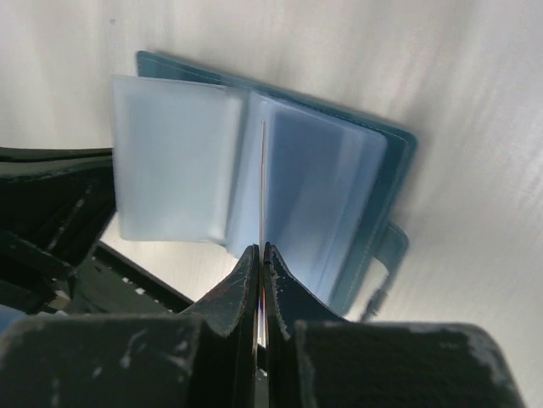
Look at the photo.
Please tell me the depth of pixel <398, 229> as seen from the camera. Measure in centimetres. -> about 15.3 centimetres
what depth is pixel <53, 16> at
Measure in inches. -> about 8.8 inches
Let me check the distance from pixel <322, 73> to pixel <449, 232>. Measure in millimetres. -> about 88 millimetres
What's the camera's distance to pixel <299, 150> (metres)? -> about 0.156 metres
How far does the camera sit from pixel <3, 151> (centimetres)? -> about 16.7 centimetres
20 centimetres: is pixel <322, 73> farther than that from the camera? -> no
